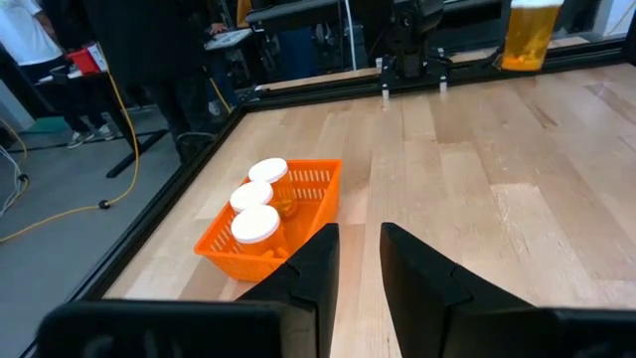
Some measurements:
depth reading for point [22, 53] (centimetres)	228
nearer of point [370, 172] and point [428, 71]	point [370, 172]
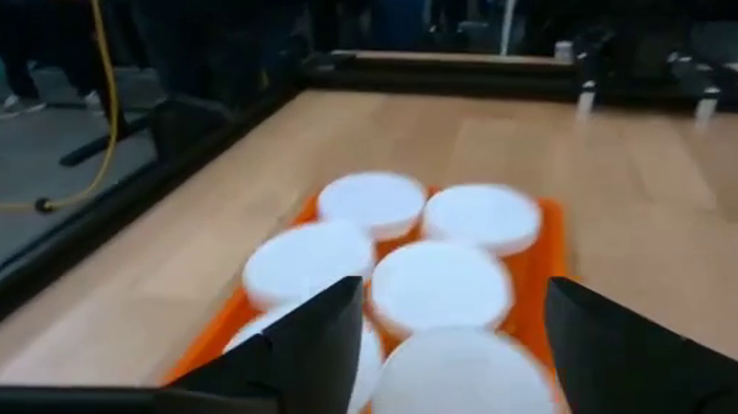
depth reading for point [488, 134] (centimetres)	41
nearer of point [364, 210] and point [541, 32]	point [364, 210]
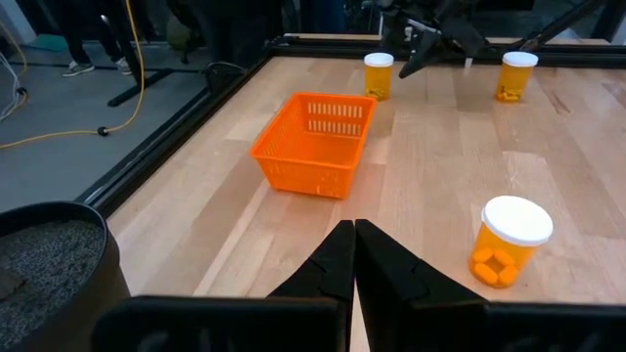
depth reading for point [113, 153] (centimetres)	193
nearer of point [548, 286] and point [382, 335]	point [382, 335]
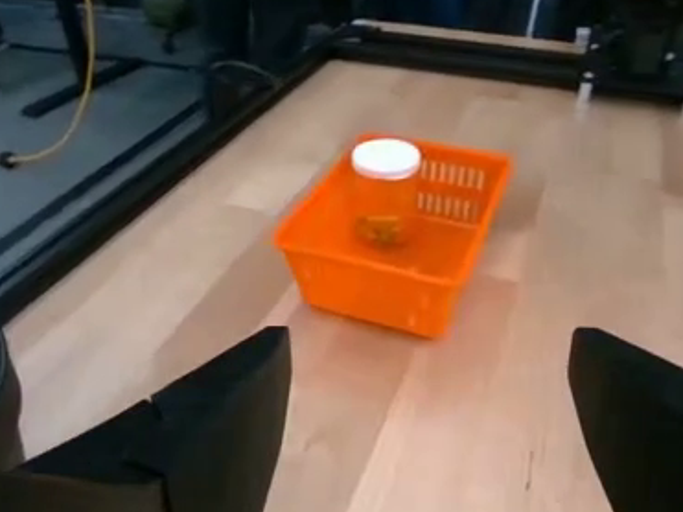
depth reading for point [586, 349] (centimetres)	10
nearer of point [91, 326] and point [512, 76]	point [91, 326]
